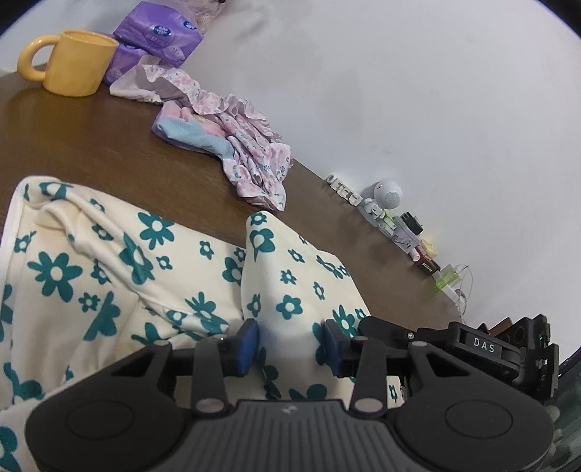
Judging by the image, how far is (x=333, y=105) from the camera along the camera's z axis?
575 millimetres

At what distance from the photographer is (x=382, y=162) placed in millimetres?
689

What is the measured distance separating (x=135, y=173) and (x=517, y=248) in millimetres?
1516

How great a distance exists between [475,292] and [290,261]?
138.2cm

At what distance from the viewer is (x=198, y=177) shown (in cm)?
28.2

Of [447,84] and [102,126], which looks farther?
[447,84]

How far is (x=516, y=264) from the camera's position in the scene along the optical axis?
108.6cm

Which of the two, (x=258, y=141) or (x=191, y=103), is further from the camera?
(x=258, y=141)

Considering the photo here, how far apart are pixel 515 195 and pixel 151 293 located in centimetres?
122.3

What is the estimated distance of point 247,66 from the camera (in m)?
0.490

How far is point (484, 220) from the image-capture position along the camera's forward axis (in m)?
0.858

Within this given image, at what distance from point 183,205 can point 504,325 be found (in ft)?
5.009

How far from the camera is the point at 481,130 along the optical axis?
0.617 m

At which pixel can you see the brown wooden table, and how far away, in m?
[90, 145], 0.189 m

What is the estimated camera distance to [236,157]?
1.176 feet

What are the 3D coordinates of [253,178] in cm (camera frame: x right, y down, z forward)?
(-4.8, -11.0, 34.2)

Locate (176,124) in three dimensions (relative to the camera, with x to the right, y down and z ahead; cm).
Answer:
(-14.0, -17.0, 28.0)

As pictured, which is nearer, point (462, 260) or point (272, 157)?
point (272, 157)

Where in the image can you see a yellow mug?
[78, 61]

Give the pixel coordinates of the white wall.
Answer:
(399,90)

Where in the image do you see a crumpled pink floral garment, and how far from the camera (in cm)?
(251, 145), 36.1 cm
